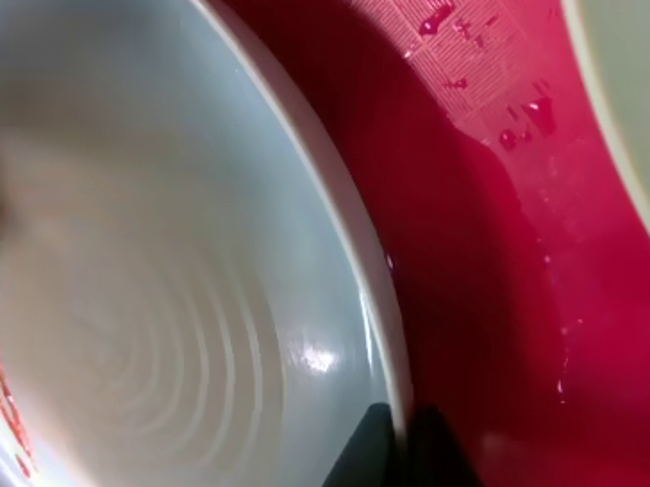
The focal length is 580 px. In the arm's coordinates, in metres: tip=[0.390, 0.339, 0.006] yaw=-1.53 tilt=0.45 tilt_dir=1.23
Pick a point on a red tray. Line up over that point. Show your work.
Red tray: pixel (629, 443)
Where the gripper would land: (425, 398)
Offset right in the picture ≈ 0.034 m
Offset up in the picture ≈ 0.000 m
Picture right, in the arm's axes = (cos(yaw), sin(yaw)) = (cos(-1.53), sin(-1.53)) = (0.041, -0.999)
Picture up, in the arm's axes = (-sin(yaw), cos(yaw)) = (0.999, 0.041)
Move = offset right × picture right + offset up × picture up = 0.034 × (0.041, -0.999) + 0.000 × (0.999, 0.041) = (0.001, -0.034) m
Target = tip + move = (0.390, 0.339) + (0.001, -0.034) = (0.391, 0.305) m
Distance to move = √(0.001² + (-0.034)²) = 0.034 m
Lined up already (within 0.02 m)? 0.034 ≥ 0.02, so no
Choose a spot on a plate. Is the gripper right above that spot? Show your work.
Plate: pixel (116, 373)
Where the gripper would land: (425, 398)
Offset right in the picture ≈ -0.075 m
Offset up in the picture ≈ -0.011 m (as if seen from straight overhead; perspective puts the point's pixel above the landing spot)
Picture right, in the arm's axes = (cos(yaw), sin(yaw)) = (cos(-1.53), sin(-1.53)) = (0.041, -0.999)
Picture up, in the arm's axes = (-sin(yaw), cos(yaw)) = (0.999, 0.041)
Move = offset right × picture right + offset up × picture up = -0.075 × (0.041, -0.999) + (-0.011) × (0.999, 0.041) = (-0.014, 0.074) m
Target = tip + move = (0.390, 0.339) + (-0.014, 0.074) = (0.376, 0.413) m
Distance to move = √((-0.014)² + 0.074²) = 0.075 m
Lined up (within 0.02 m)? 0.075 ≥ 0.02, so no
